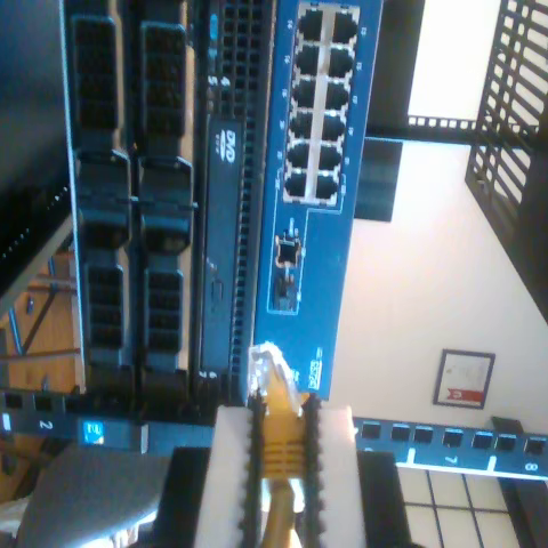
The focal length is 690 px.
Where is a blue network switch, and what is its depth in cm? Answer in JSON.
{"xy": [324, 51], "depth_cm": 29.7}
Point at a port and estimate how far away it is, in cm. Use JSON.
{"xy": [289, 244], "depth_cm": 33.8}
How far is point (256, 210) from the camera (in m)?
0.32
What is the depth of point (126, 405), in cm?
36.1
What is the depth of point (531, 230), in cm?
52.0
